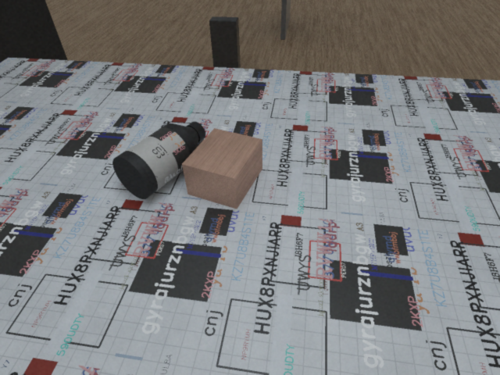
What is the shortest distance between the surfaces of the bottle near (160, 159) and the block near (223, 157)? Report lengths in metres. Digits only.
0.011
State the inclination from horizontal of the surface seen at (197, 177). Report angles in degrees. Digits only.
90
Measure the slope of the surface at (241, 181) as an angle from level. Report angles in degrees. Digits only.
90
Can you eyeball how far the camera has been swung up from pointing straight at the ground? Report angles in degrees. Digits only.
47
